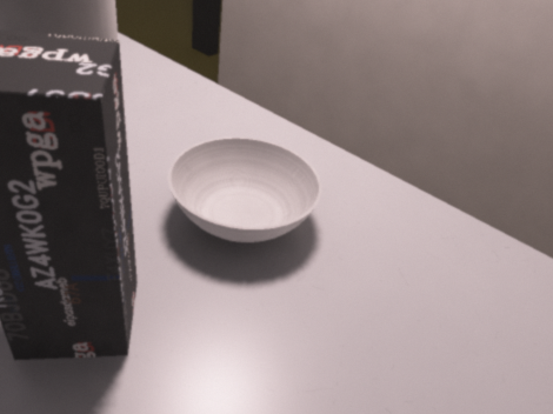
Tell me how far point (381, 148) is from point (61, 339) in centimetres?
73.8

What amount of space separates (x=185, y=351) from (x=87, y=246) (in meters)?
0.128

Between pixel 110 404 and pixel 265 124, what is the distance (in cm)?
41.4

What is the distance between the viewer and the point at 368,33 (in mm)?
873

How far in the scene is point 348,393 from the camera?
0.369 metres

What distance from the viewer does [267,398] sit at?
35.9 cm

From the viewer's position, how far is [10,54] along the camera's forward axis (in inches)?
10.21

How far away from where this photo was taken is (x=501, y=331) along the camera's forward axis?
1.422ft

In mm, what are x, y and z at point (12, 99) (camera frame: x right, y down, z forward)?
(-122, -50, 233)

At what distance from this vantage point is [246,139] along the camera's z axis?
1.751 feet

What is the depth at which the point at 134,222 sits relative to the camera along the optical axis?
1.583ft

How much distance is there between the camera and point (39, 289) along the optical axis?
31.6 centimetres

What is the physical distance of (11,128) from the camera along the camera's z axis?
243 millimetres

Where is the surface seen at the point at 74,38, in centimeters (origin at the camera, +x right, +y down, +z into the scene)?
(-11.5, -9.6, 28.5)

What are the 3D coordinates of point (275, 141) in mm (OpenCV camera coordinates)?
(0, -83, 630)
